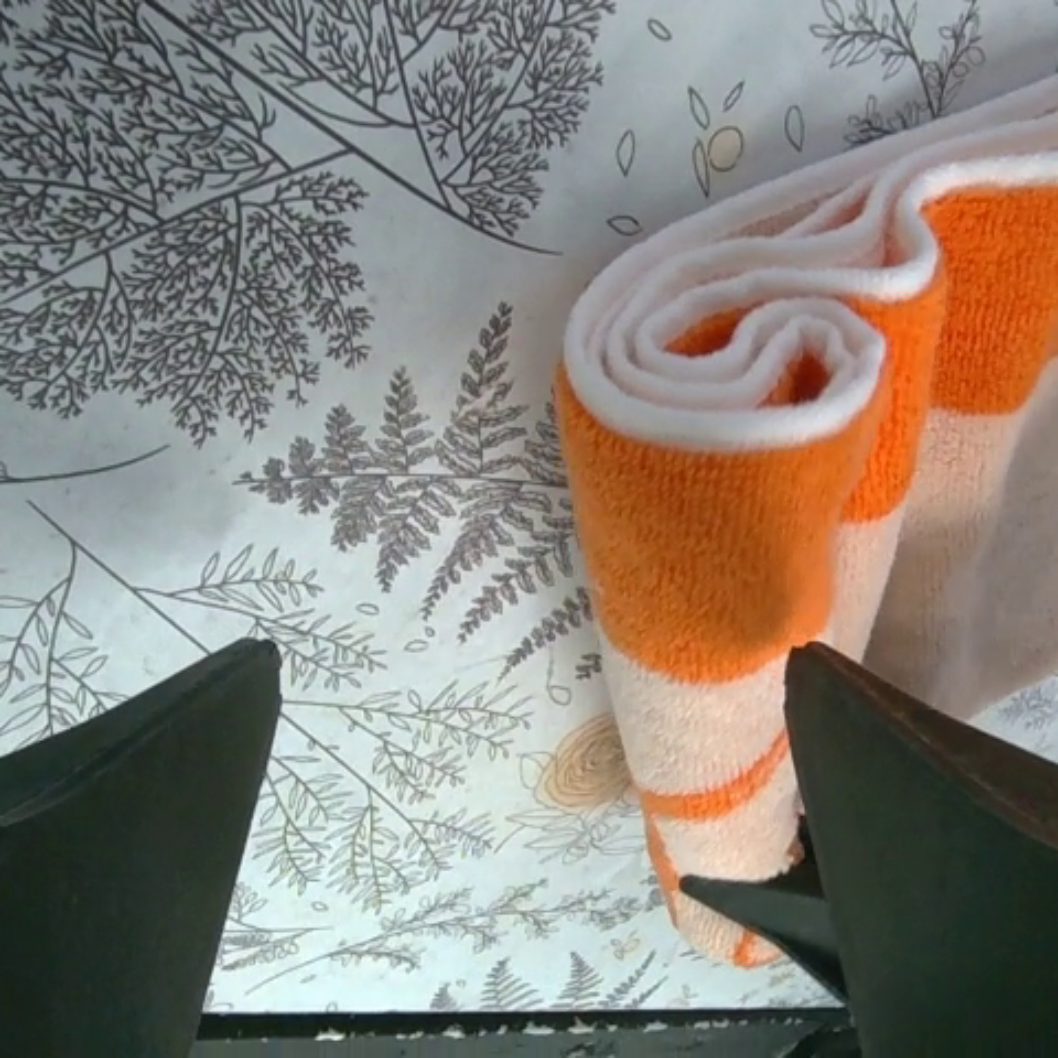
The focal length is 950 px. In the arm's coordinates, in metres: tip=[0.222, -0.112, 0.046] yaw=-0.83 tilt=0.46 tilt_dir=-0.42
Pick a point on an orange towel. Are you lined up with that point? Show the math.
Orange towel: pixel (1052, 353)
Spot straight below the gripper: (434, 502)
Gap right in the image ≈ 0.126 m
Gap up in the image ≈ 0.016 m
Image right, in the arm's axes = (cos(yaw), sin(yaw)) = (cos(-0.83), sin(-0.83)) = (0.675, -0.738)
Image up, in the arm's axes = (-sin(yaw), cos(yaw)) = (0.738, 0.675)
Move = gap right × image right + gap up × image up = 0.126 × (0.675, -0.738) + 0.016 × (0.738, 0.675) = (0.097, -0.082) m
New position = tip + move = (0.222, -0.112) + (0.097, -0.082) = (0.319, -0.194) m
Length of the move = √(0.097² + (-0.082)²) = 0.127 m
Lined up (within 0.02 m)? 0.127 ≥ 0.02, so no
